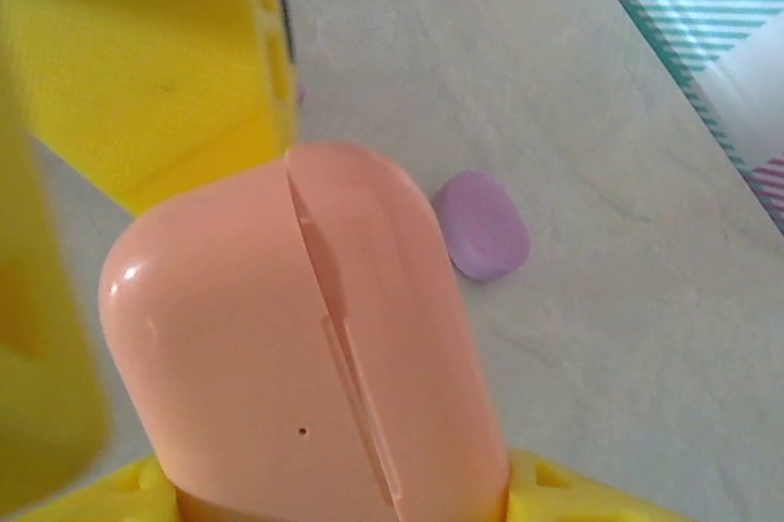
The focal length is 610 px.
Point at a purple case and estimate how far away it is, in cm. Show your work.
Location: (482, 224)
Edges: (454, 175), (505, 276)
Apparent size = √((505 − 454)² + (276 − 175)²) = 113 px
Actual size ≈ 6.0 cm
Distance from the camera = focal length × actual size / apparent size = 610 × 6.0 / 113 = 32.4 cm
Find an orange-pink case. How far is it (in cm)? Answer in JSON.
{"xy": [308, 384], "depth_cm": 6.9}
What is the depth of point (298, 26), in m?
0.359
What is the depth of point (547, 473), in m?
0.082
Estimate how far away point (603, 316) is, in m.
0.352
